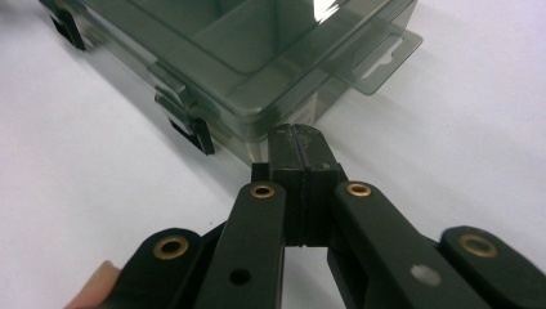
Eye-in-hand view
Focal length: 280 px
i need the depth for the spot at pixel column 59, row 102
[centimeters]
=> 15.4 centimeters
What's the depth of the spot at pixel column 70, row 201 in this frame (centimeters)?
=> 12.3 centimeters
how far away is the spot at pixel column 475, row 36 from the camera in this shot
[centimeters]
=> 16.2 centimeters
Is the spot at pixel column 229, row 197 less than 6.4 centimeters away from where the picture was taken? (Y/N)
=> N
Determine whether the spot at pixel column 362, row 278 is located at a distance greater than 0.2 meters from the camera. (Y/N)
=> N
